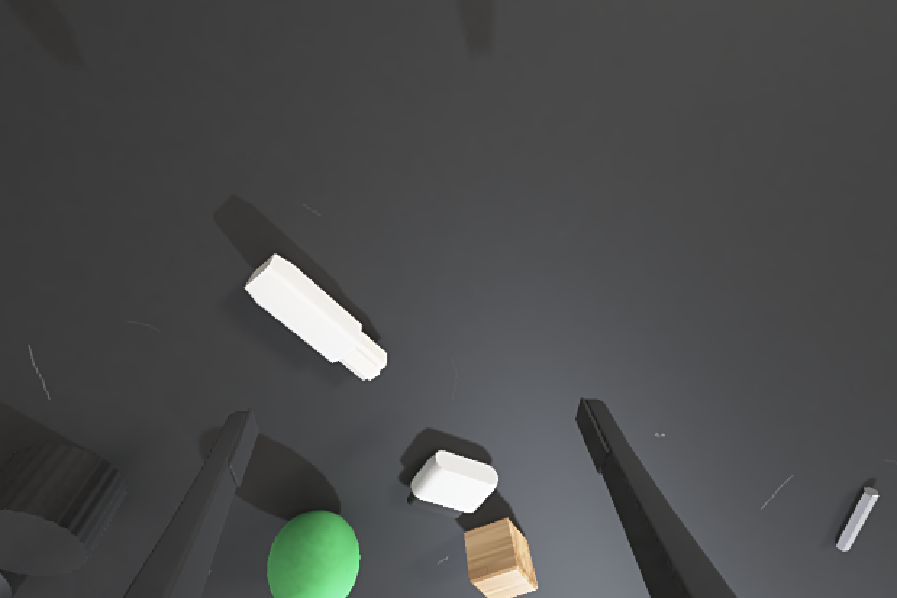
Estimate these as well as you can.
Advance the TCP 2cm along its approach direction: would it remain short of the plug at 451,484?
A: Yes B: No
Answer: A
Robot, how far forward along the approach axis is the block from your fingertips?
A: 4.8cm B: 9.8cm C: 2.4cm
Answer: C
For alignment with the plug at 451,484, what lateral step should the arm take?
Answer: Right: 1.6cm.
Camera view: the ball left or right of the gripper?
A: left B: right
Answer: A
How much does the wrist need to advance for the fingertips to be even with the plug at 315,316?
A: 6.4cm B: 3.5cm
Answer: B
Approach-axis distance from fingertips to the spot at pixel 810,39, please.
A: 7.8cm B: 5.0cm
Answer: B
Do we move right or left to line up with the block?
A: right B: left
Answer: A
Looking at the gripper, is the plug at 315,316 off to its left or its right?
A: left B: right
Answer: A
